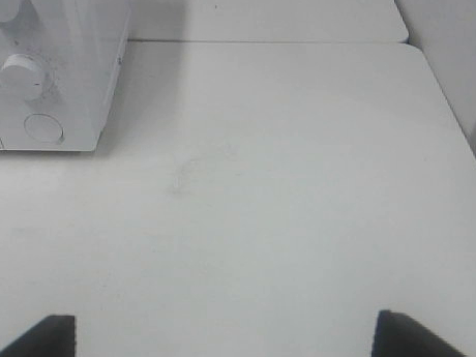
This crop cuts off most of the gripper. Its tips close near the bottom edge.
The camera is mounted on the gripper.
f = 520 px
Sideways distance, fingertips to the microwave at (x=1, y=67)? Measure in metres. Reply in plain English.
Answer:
I'd say 0.185 meters left.
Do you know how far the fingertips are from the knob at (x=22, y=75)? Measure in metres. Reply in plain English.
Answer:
roughly 0.393 meters
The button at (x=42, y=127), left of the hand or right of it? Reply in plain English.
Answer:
Left, I think.
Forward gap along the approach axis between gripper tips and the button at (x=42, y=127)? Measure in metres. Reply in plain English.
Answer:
Close to 0.402 meters.
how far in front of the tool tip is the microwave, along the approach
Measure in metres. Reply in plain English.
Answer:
Approximately 0.373 meters.
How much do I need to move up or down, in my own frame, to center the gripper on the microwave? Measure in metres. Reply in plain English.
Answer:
0.031 meters up in the wrist view.
